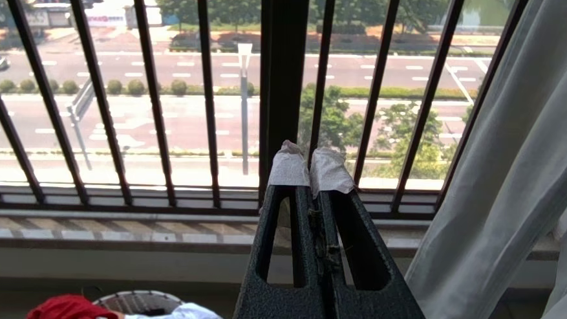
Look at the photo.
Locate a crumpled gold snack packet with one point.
I can't find the crumpled gold snack packet in this picture.
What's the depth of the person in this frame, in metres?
The camera can't see the person from here.
From the viewpoint of this shot, is pixel (418, 212) under 2 meters away? Return a boolean.
True
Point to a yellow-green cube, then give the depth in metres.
I can't tell, because I don't see any yellow-green cube.
Tell me the distance from the camera to the basket. I need it in metres.
0.971 meters.
